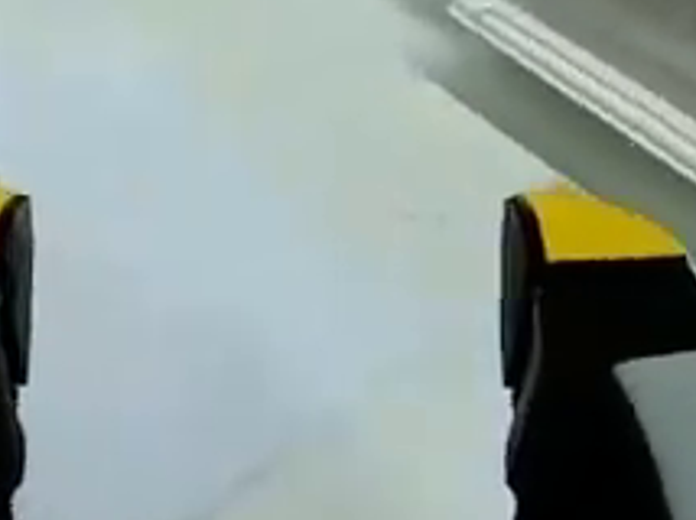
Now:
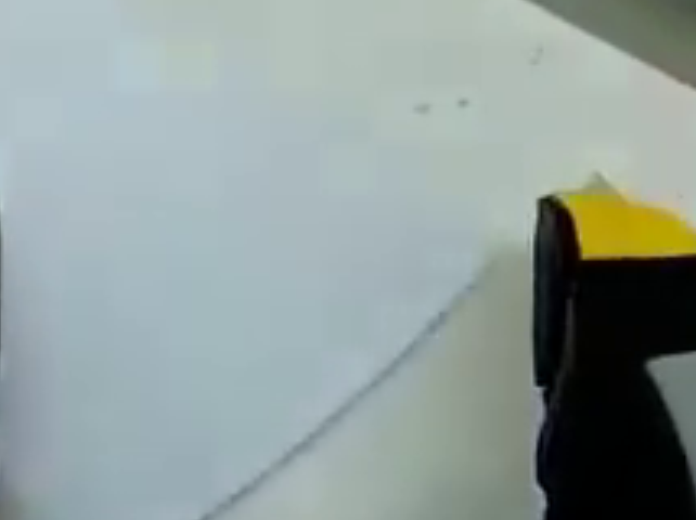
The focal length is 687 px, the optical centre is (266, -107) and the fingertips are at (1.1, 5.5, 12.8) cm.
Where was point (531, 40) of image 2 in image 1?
[510, 178]
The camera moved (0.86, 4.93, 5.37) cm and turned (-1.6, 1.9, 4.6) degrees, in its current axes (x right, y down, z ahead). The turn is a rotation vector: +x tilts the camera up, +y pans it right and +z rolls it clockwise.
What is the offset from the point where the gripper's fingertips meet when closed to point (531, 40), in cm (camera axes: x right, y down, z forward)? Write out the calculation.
Same point in image 1: (510, 178)
Lens distortion: too large to triangulate
Depth ≈ 19.0 cm
Right of the camera ≈ 7.9 cm
Down from the camera ≈ 4.4 cm
Offset = (right, down, depth) - fingertips = (7.9, 4.4, 19.0) - (1.1, 5.5, 12.8) = (6.8, -1.1, 6.2) cm
If I closed now, would that point be between the fingertips? no
